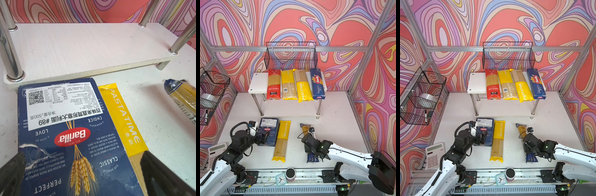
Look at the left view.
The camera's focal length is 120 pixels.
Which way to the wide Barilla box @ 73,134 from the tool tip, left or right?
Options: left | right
left
